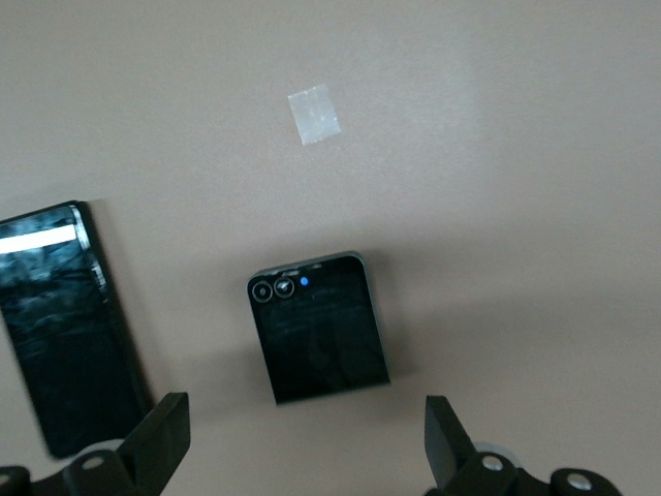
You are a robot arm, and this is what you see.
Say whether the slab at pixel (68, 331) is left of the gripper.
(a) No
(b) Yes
b
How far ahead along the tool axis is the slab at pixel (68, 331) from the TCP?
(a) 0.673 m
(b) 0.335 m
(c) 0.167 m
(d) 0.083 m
d
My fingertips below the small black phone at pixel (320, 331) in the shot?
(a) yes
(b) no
a
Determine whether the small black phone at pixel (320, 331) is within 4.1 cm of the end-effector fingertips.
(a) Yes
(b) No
b
